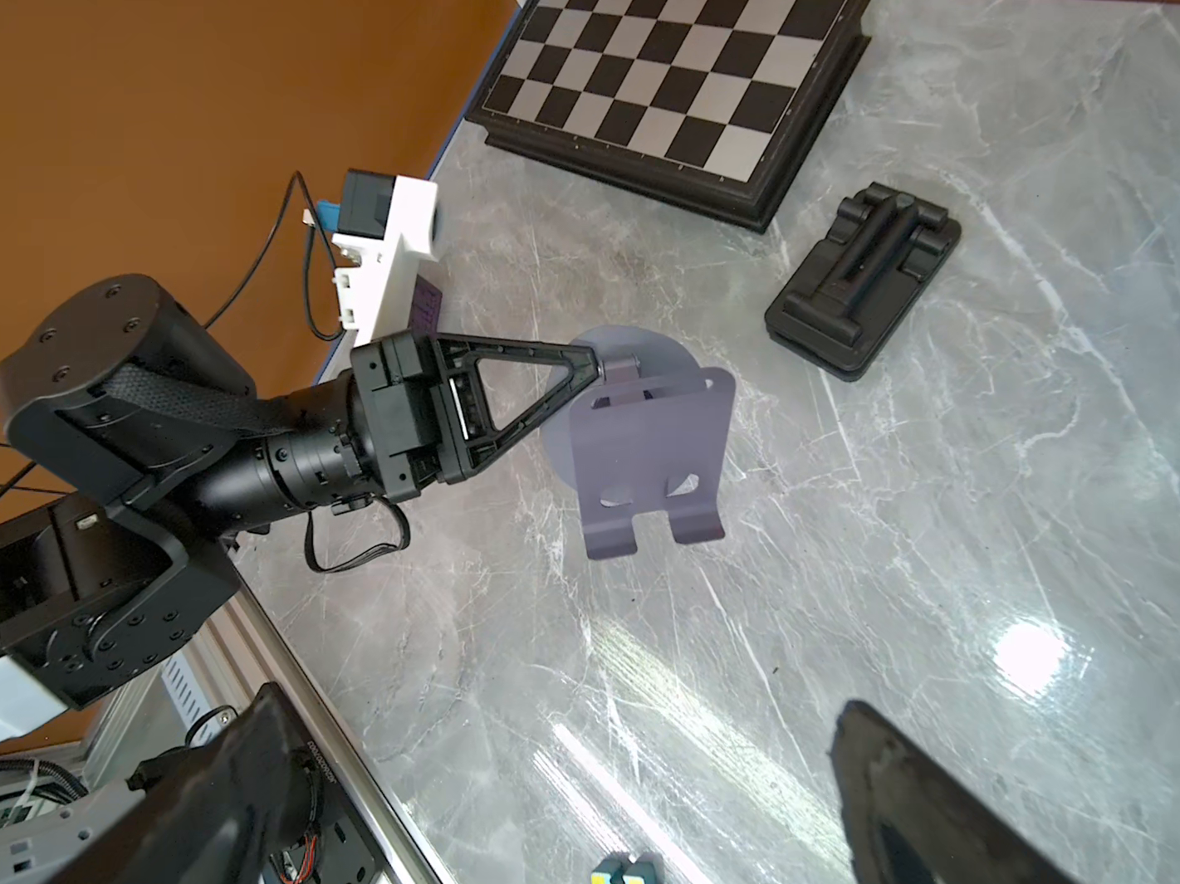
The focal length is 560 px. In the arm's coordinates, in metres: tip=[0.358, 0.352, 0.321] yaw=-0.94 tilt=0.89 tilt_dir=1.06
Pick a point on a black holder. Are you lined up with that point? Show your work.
Black holder: at (860, 277)
Going straight down, the gripper lands at: (785, 648)
Gap right in the image ≈ 0.072 m
Gap up in the image ≈ 0.205 m
Image right, in the arm's axes = (cos(yaw), sin(yaw)) = (cos(-0.94), sin(-0.94)) = (0.590, -0.808)
Image up, in the arm's axes = (-sin(yaw), cos(yaw)) = (0.808, 0.590)
Move = gap right · image right + gap up · image up = 0.072 · (0.590, -0.808) + 0.205 · (0.808, 0.590) = (0.208, 0.063) m
Goal = tip + move = (0.358, 0.352) + (0.208, 0.063) = (0.566, 0.415) m
Distance to move = √(0.208² + 0.063²) = 0.217 m
Lined up (within 0.02 m)? 0.217 ≥ 0.02, so no
